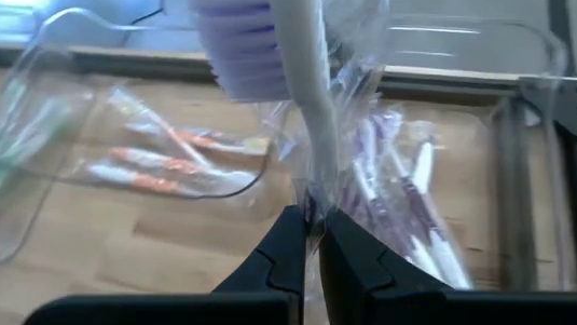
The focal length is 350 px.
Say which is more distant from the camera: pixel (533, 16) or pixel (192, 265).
Pixel (533, 16).
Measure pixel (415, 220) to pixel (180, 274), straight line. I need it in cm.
21.3 cm.
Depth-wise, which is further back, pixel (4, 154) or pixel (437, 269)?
Pixel (4, 154).
